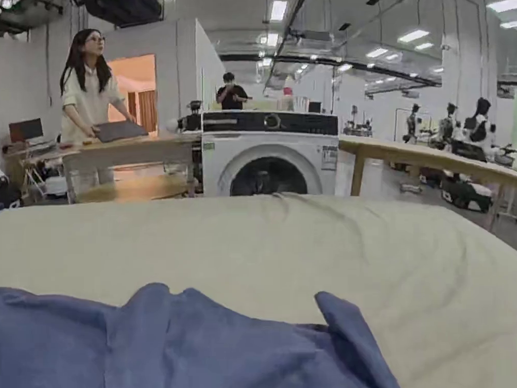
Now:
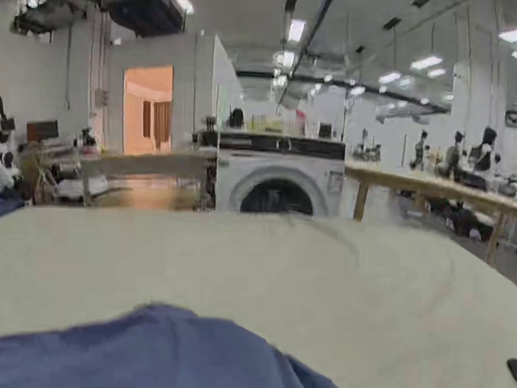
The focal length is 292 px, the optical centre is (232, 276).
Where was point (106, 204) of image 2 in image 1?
[93, 197]
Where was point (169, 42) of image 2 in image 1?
[149, 31]
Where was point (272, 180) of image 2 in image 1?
[262, 159]
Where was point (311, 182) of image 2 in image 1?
[303, 159]
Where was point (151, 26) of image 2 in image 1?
[129, 16]
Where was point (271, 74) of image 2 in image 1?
[256, 57]
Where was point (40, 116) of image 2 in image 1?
[23, 116]
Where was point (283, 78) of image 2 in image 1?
[269, 59]
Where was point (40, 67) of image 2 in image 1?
[19, 67]
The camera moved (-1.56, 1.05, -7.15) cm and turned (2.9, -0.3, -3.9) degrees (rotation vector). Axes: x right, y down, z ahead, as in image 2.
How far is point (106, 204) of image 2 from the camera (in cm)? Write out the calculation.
In image 1: (93, 197)
Lens distortion: too large to triangulate
Depth ≈ 165.0 cm
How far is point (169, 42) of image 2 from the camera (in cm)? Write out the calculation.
In image 1: (149, 31)
Lens distortion: too large to triangulate
Depth ≈ 474.0 cm
